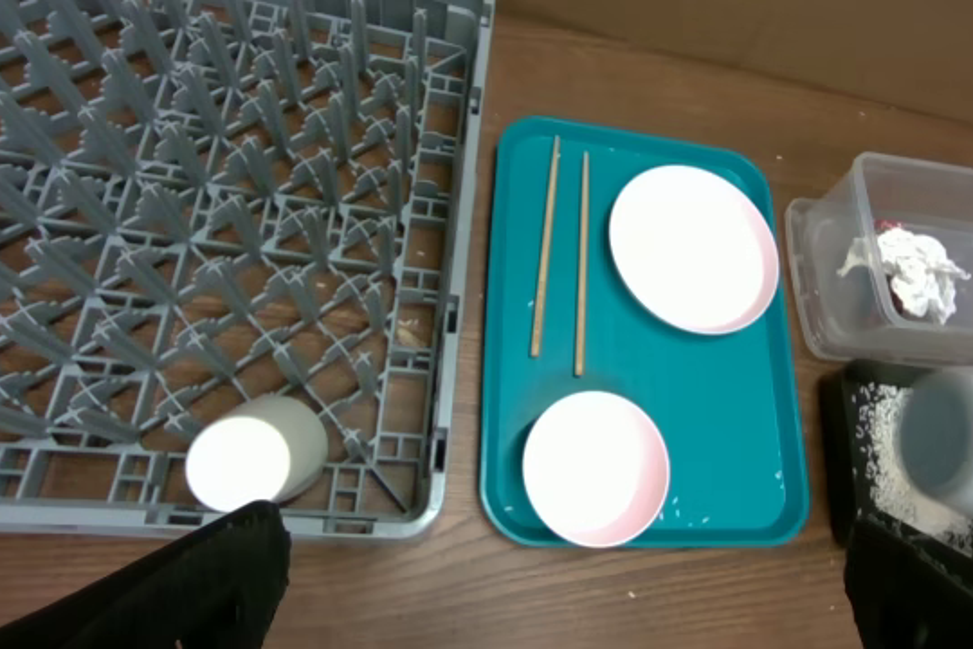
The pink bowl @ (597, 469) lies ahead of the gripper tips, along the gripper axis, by 31 centimeters.
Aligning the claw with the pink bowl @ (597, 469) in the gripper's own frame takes 2 centimeters right and 24 centimeters down.
